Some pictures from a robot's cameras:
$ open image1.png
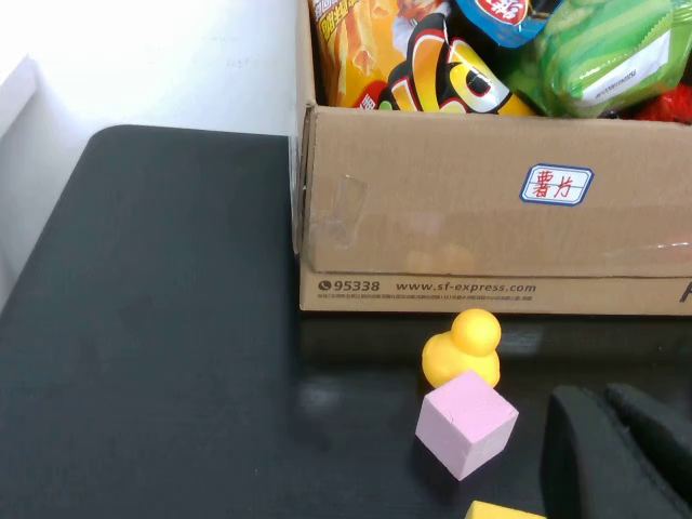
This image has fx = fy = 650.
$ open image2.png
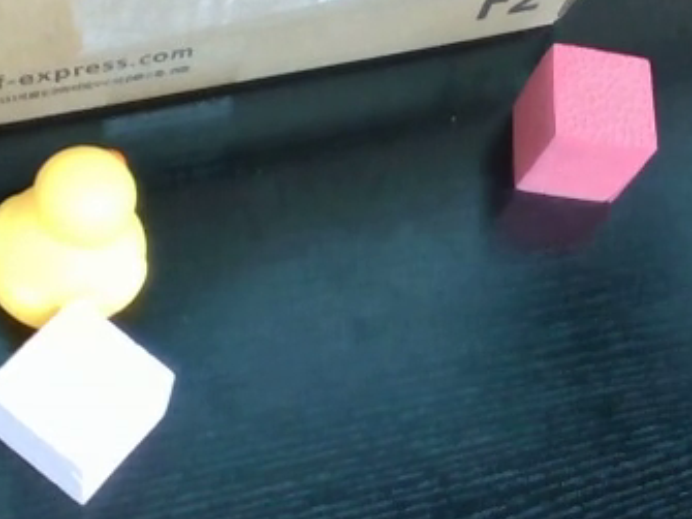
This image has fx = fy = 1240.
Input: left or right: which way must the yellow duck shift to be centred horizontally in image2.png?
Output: right
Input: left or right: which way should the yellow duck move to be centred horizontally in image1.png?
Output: left
